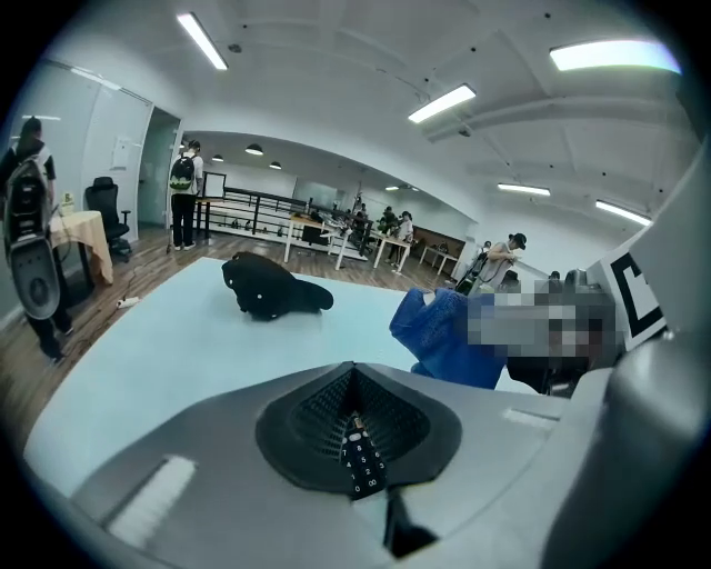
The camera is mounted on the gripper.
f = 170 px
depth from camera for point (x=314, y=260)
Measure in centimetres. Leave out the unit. 315.3
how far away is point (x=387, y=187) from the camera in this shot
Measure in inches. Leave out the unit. 211.6
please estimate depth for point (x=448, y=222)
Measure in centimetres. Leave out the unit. 552.2
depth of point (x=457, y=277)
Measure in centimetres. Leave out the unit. 529.1
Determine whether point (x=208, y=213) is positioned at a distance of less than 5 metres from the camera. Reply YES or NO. YES
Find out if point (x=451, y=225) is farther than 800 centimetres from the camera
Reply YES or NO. NO
